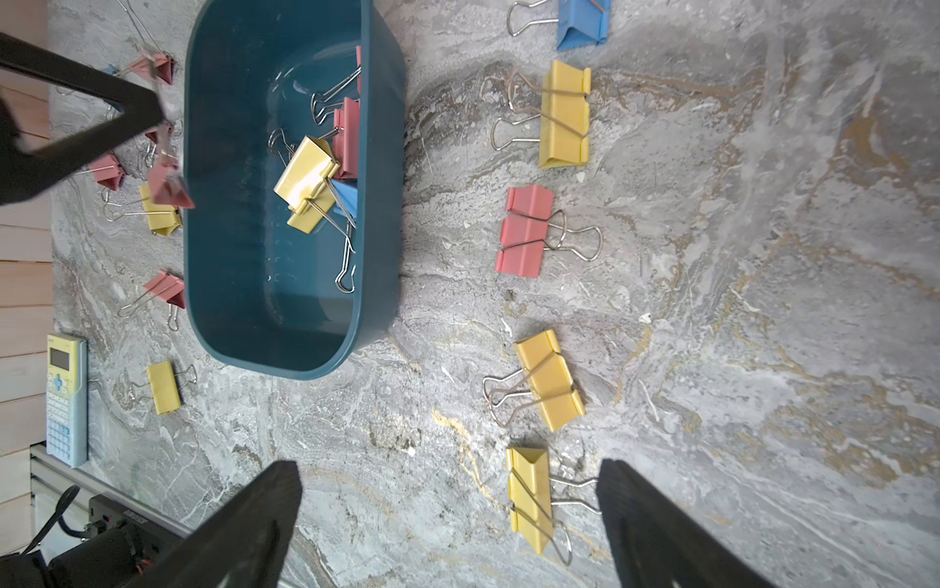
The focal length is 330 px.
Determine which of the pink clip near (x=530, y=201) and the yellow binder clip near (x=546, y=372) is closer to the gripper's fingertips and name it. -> the yellow binder clip
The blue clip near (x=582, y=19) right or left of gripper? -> right
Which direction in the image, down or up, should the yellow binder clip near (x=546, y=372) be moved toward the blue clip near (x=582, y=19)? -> up
